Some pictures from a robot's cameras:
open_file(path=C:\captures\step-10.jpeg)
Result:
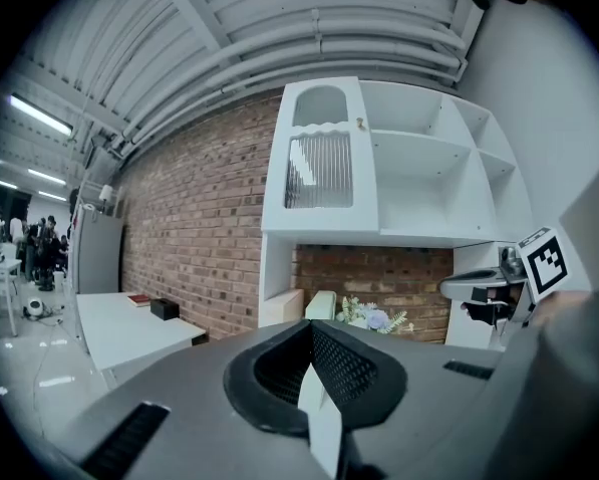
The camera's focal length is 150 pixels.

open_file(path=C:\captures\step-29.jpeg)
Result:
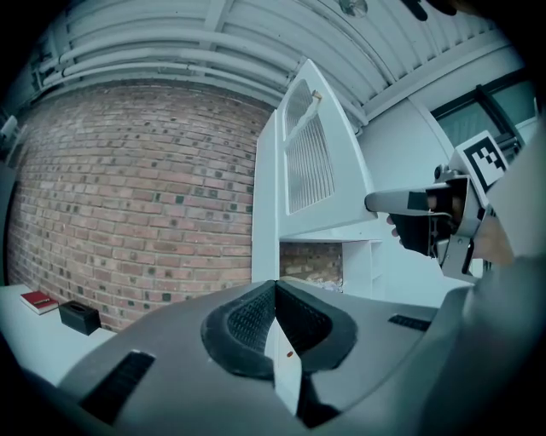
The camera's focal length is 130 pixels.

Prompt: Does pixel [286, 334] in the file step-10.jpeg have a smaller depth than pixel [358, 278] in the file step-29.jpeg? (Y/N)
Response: Y

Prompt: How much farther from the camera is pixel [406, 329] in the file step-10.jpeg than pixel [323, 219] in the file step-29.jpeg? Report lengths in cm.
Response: 27.8 centimeters

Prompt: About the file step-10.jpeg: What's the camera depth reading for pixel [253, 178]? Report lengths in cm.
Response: about 82.5 centimeters

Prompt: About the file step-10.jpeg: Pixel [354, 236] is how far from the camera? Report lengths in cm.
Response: about 40.1 centimeters

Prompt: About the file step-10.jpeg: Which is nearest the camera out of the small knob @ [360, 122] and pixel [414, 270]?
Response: the small knob @ [360, 122]

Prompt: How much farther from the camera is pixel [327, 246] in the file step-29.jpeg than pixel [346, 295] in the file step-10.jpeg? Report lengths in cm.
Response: 32.6 centimeters

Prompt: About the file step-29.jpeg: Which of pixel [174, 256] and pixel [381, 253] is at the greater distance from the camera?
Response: pixel [381, 253]

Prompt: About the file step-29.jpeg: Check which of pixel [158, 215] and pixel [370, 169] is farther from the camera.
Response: pixel [370, 169]

